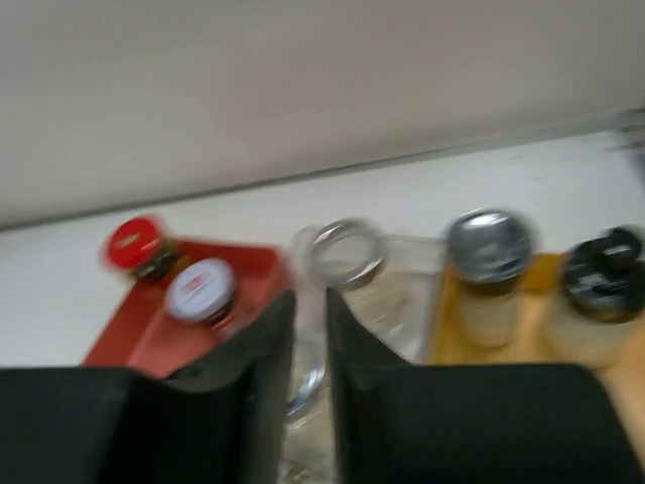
Measured against the claw, the round jar at <200, 296> lies left.
The side-to-side move that centers the gripper on the yellow tray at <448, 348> is 122 millimetres right.
